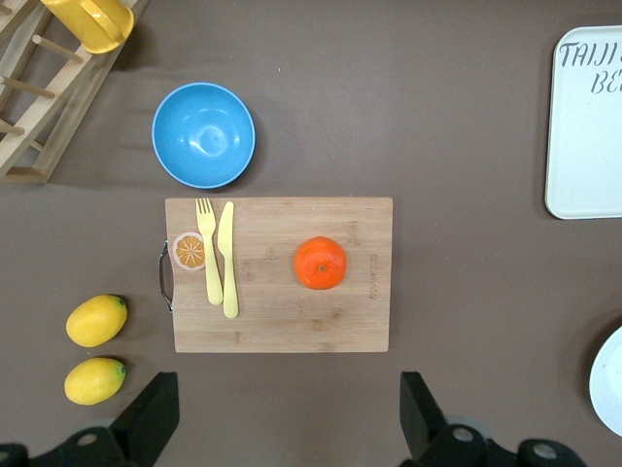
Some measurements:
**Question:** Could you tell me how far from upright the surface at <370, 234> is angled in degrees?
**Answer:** 89

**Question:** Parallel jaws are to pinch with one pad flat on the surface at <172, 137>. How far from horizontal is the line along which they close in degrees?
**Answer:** 41

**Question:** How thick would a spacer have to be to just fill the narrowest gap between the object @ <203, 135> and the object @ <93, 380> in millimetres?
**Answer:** 291

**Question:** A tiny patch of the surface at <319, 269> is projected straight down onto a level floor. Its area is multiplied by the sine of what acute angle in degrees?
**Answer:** 84

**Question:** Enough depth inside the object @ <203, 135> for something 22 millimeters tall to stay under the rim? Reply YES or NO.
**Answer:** YES

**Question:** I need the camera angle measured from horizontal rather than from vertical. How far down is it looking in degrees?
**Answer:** 82

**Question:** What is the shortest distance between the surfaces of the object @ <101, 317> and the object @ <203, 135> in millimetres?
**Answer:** 199

